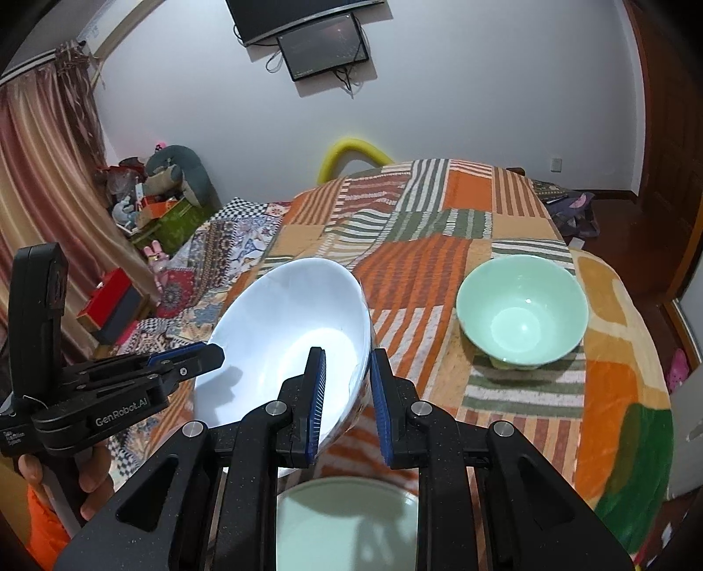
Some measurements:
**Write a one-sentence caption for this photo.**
A black gripper tilts a bowl above a colourful patchwork cloth in a room with striped curtains.

**How far back from the lens is the mint-green bowl located at (522, 312)? Tell me briefly.**
Approximately 10.4 inches.

**Along the viewing direction, how far away is the white bowl located at (281, 334)? Tell me briefly.**
Depth: 7.9 inches.

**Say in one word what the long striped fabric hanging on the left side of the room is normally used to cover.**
Window

**What is the depth value of the pale green plate located at (347, 523)? Tell me briefly.**
Depth: 6.9 inches.

**What's the depth to the spot at pixel (404, 341)? Tell me briefly.**
Around 11.1 inches.

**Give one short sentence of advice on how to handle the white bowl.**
Grip it firmly by the rim without squeezing too hard, and lower it gently so it doesn't slip or get damaged.

